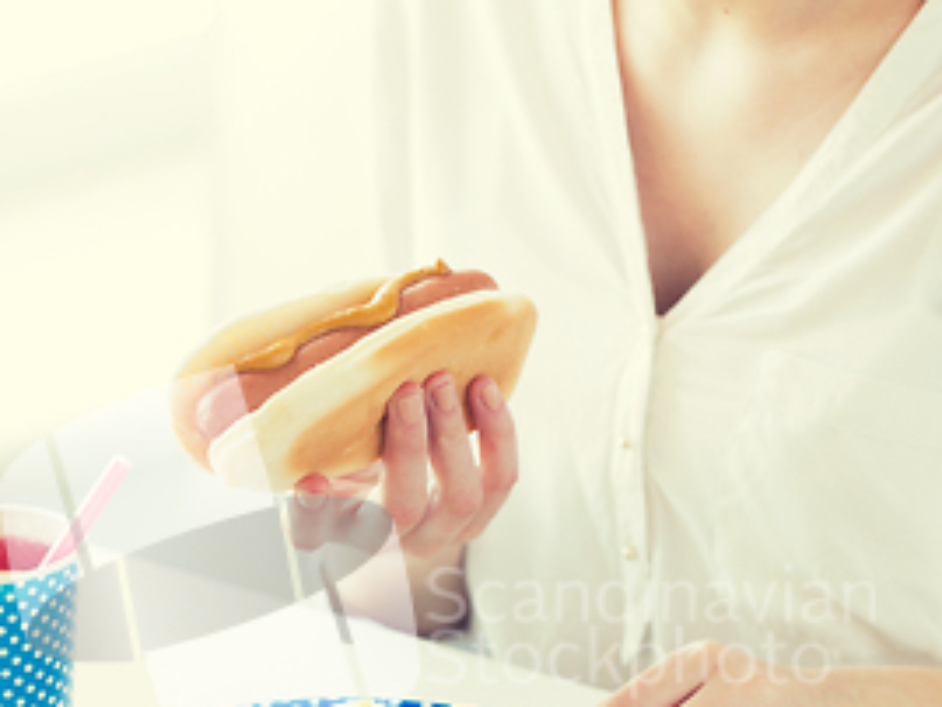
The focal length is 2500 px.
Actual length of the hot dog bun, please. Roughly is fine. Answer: around 5 in
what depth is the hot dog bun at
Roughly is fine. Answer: Estimated at 34 in.
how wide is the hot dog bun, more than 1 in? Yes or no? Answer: yes
